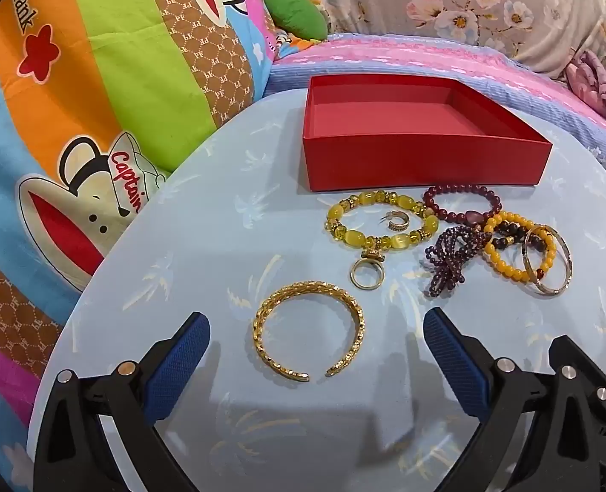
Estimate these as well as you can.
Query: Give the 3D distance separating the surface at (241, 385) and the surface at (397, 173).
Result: 7.2 inches
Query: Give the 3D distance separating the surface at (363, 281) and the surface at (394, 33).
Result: 51.4 inches
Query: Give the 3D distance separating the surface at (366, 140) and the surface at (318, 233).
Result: 3.0 inches
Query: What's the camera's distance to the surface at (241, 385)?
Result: 4.7 inches
